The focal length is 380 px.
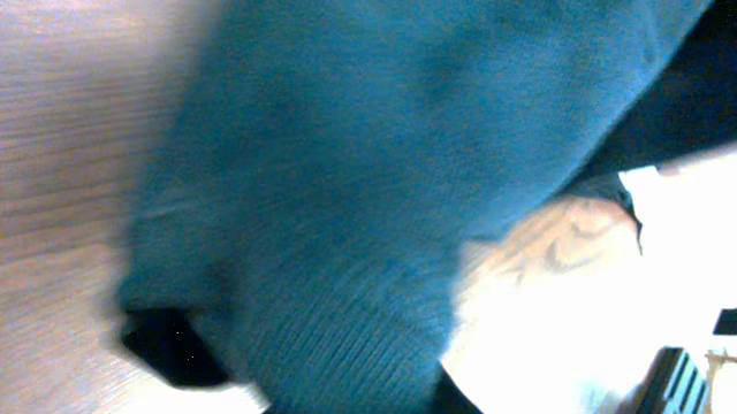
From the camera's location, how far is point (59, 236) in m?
0.22

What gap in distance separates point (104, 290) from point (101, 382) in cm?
5.1

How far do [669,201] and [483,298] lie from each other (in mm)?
491

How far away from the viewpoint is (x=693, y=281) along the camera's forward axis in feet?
1.95

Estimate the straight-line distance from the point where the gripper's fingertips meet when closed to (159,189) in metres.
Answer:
0.20

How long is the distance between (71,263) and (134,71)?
0.14m

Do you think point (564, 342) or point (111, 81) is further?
point (564, 342)

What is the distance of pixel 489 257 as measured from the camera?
38.7cm

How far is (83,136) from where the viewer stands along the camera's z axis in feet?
0.79

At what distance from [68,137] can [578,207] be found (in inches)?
21.33

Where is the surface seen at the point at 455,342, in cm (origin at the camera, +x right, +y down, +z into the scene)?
(7.5, 12.0, 33.3)

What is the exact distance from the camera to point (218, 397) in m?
0.23

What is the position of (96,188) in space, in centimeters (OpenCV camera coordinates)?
(-17.5, -1.3, 23.6)

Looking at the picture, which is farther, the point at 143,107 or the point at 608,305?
the point at 608,305

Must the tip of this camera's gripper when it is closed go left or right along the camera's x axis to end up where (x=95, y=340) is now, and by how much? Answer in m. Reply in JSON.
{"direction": "left", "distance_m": 0.157}

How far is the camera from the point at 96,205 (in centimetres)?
23.3

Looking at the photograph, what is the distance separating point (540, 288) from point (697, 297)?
370 millimetres

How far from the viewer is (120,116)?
0.26m

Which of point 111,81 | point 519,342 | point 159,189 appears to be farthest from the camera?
point 519,342

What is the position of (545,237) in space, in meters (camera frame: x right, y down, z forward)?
(0.206, 0.035, 0.442)

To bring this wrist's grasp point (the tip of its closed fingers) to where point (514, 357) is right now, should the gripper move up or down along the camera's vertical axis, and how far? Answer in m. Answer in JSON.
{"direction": "down", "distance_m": 0.111}

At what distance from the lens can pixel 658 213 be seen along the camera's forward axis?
0.60 metres

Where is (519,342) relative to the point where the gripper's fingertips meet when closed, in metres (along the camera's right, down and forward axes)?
(0.149, 0.100, 0.275)

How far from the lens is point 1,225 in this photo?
208 millimetres

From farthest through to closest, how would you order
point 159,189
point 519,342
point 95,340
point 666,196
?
1. point 666,196
2. point 519,342
3. point 159,189
4. point 95,340

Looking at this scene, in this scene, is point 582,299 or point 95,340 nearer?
point 95,340
